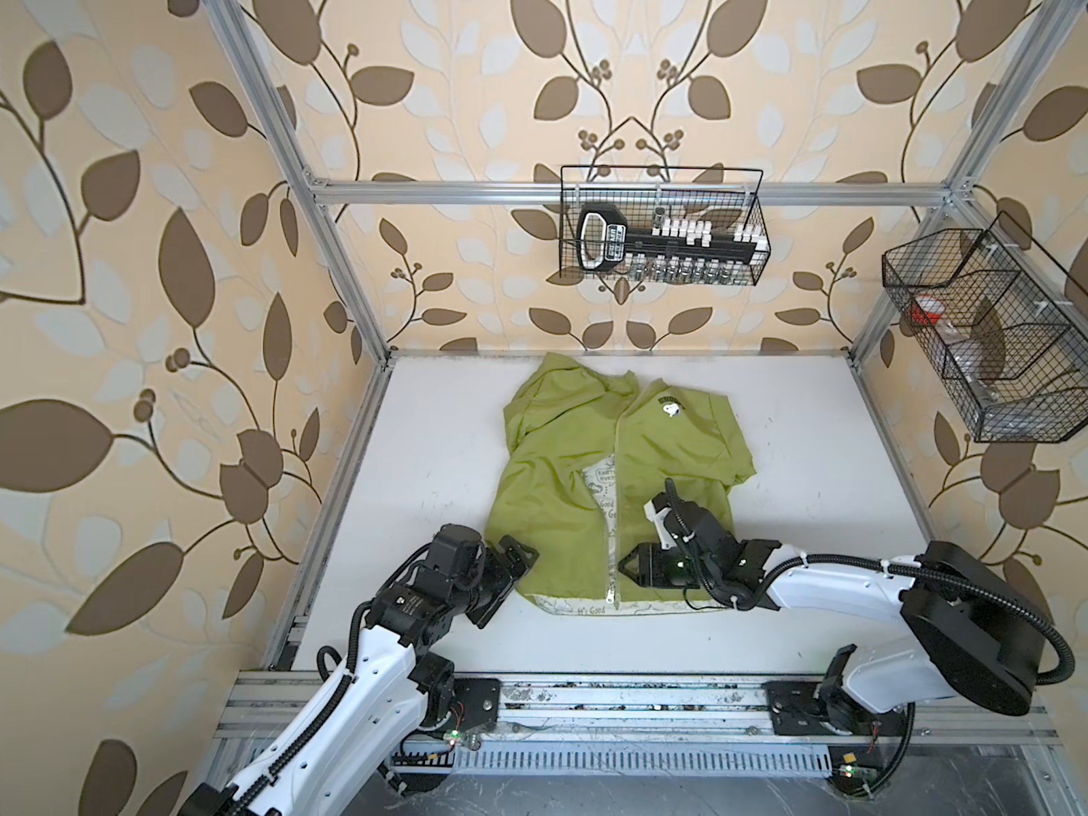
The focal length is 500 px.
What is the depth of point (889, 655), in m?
0.58
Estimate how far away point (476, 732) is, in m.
0.73
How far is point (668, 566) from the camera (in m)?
0.76
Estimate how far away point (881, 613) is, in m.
0.50
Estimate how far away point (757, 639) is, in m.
0.82
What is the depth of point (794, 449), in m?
1.06
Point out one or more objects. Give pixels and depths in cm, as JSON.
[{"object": "aluminium base rail", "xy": [552, 711], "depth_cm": 76.6}]
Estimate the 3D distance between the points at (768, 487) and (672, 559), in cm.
34.8
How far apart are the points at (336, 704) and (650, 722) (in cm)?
46.2
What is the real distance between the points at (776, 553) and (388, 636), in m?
0.47
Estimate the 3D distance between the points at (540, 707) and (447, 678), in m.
0.18
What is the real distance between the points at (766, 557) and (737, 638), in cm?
27.6
